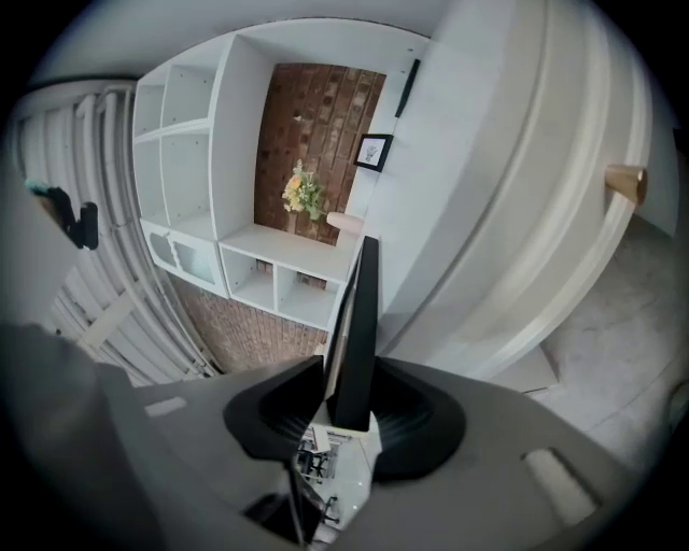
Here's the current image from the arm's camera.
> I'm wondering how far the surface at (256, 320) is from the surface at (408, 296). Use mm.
1460 mm
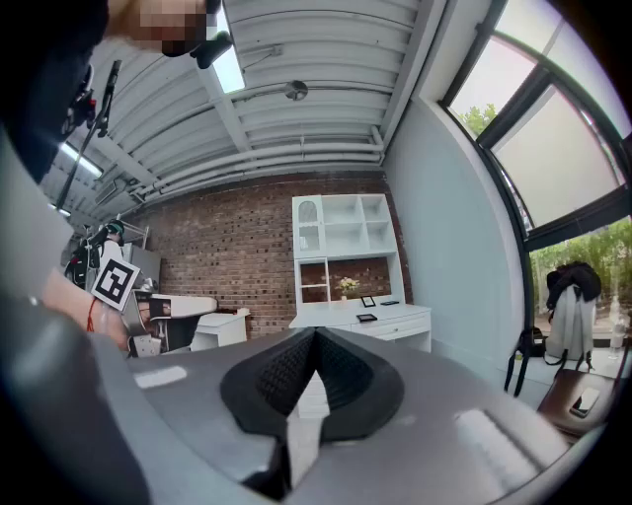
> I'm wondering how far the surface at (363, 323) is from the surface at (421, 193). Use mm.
1320 mm
